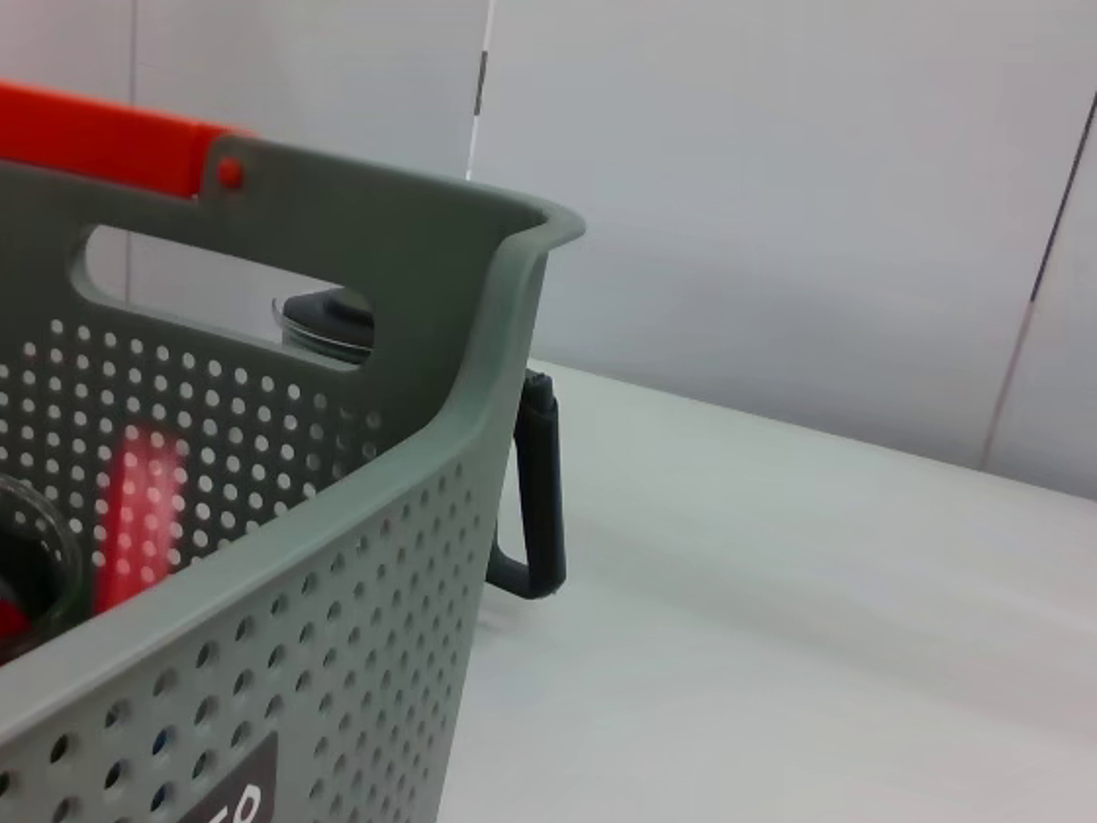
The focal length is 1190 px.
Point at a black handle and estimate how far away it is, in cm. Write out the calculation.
Location: (533, 579)
Endpoints: (522, 595), (558, 409)
Size in pixels = √((558 - 522)² + (595 - 409)²) = 189 px
True size ≈ 7.9 cm
Depth = focal length × true size / size in pixels = 1190 × 7.9 / 189 = 49.7 cm
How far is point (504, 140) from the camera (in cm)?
86.3
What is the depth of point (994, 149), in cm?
74.7
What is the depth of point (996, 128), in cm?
74.3
